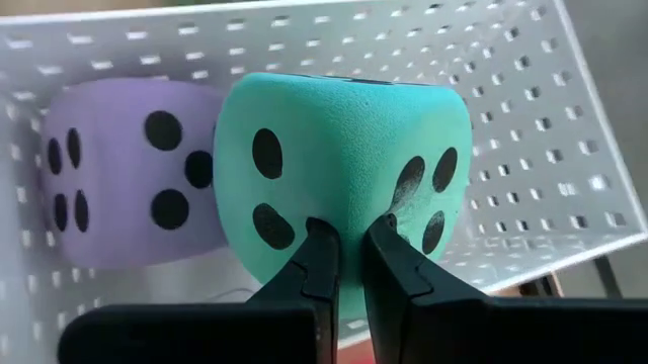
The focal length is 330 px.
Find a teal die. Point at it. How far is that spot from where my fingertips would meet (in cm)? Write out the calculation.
Where the fingertips would meet: at (355, 237), depth ~ 10.9 cm
Teal die: at (342, 150), depth ~ 9.0 cm
Forward = object depth - fingertip depth = 9.0 - 10.9 = -1.9 cm
Right of the fingertips ~ -0.5 cm
Down from the fingertips ~ -2.7 cm
Total distance = sqrt(forward**2 + right**2 + down**2) = sqrt((-1.9)**2 + (-0.5)**2 + (-2.7)**2) = 3.3 cm
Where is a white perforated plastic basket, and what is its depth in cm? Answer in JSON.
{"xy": [552, 213], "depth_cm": 20.1}
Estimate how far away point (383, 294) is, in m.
0.073
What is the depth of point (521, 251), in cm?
18.8
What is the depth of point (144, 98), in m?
0.130
